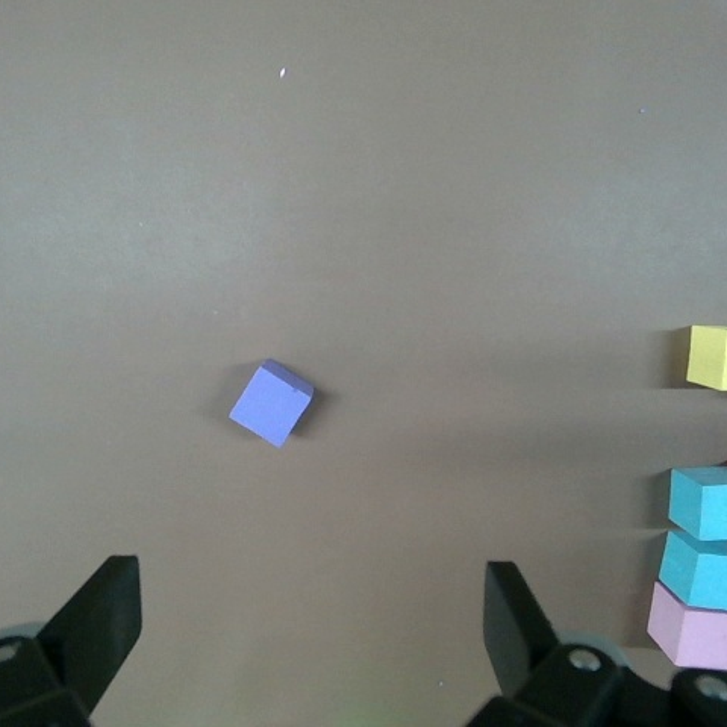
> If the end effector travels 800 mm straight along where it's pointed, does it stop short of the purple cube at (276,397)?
nope
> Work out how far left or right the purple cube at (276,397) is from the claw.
left: 6.1 cm
